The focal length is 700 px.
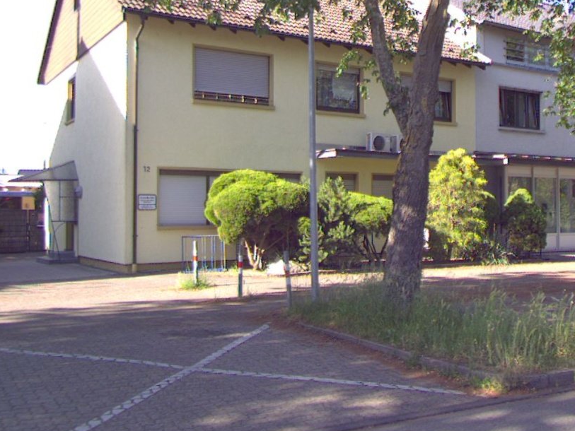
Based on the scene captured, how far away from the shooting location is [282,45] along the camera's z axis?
18.7 meters

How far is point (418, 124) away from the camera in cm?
899

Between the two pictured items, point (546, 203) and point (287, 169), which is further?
point (546, 203)

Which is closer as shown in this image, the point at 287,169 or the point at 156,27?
the point at 156,27

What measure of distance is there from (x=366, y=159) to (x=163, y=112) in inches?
243

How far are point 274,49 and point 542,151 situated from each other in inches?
378

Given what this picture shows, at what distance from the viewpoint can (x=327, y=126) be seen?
1948 centimetres

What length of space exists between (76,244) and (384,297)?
13.7 meters

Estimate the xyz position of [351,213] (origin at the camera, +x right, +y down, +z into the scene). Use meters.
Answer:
(1.56, -0.07, 16.80)

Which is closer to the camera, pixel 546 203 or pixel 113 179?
pixel 113 179

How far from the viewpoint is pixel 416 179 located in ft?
29.7

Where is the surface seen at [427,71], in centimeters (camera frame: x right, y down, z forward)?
(184, -181, 895)

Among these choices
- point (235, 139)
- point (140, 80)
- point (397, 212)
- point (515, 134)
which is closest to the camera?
point (397, 212)

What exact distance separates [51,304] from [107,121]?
25.2 ft

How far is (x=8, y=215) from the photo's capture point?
2771 cm

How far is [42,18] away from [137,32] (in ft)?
24.6

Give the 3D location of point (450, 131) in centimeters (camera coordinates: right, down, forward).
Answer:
(521, -259, 2178)

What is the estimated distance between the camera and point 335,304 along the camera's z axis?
30.5ft

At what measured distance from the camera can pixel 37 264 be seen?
17580 millimetres

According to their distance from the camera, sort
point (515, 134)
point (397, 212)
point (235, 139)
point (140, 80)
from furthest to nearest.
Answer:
point (515, 134)
point (235, 139)
point (140, 80)
point (397, 212)

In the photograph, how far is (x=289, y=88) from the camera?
1885 centimetres

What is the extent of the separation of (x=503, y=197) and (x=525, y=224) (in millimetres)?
962

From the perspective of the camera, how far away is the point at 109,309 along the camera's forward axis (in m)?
10.5
